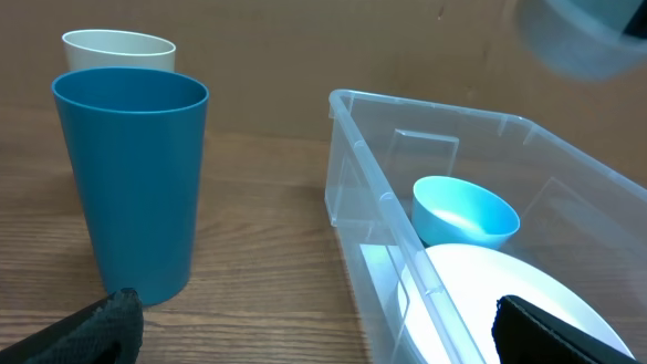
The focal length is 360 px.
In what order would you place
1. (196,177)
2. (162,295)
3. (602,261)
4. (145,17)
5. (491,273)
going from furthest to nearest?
(145,17) → (602,261) → (491,273) → (162,295) → (196,177)

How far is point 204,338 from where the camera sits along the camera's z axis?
26.9cm

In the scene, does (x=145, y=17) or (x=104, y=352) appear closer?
(x=104, y=352)

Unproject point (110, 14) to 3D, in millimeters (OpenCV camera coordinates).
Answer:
(-297, -233, 493)

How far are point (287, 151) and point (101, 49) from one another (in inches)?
11.53

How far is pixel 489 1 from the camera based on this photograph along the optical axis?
0.553 meters

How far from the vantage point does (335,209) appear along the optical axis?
0.414 metres

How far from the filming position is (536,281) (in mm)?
345

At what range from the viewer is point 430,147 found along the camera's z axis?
0.472 m

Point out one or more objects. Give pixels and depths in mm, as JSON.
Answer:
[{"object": "blue cup", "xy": [133, 179], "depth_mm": 217}, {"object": "container", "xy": [369, 217], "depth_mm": 293}]

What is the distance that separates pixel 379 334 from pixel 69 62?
1.093ft

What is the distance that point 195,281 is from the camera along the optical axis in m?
0.313

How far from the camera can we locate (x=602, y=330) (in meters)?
0.307

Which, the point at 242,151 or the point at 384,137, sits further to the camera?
the point at 242,151

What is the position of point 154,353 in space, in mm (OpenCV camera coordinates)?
(-119, 121, 251)

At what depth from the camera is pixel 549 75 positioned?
0.629 meters

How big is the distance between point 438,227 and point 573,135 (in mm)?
504

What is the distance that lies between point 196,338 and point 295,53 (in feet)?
1.411
